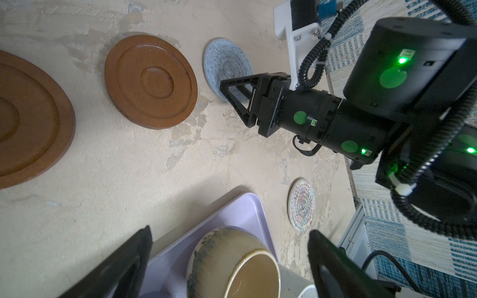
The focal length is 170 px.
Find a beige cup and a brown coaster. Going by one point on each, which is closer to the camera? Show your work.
Beige cup: pixel (232, 267), depth: about 15.9 cm
Brown coaster: pixel (149, 78), depth: about 21.1 cm
Compare the depths: 15.9 < 21.1
Closer to the camera: beige cup
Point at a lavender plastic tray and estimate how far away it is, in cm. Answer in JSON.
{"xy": [242, 213], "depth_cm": 27.9}
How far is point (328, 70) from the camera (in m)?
0.56
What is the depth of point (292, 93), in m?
0.20
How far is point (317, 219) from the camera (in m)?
0.42
